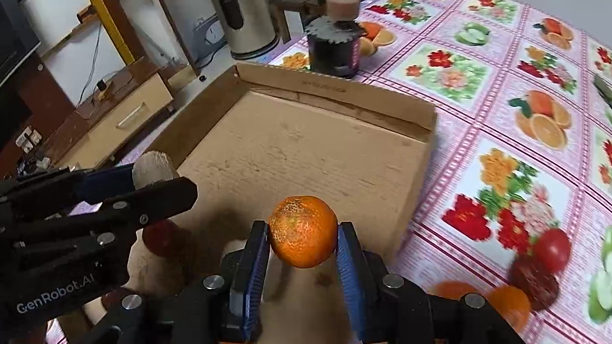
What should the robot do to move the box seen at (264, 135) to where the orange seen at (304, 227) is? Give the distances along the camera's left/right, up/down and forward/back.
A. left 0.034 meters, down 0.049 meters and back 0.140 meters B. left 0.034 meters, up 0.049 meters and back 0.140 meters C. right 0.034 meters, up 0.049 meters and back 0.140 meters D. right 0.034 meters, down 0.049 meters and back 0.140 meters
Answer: D.
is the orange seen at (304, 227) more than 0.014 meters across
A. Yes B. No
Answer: A.
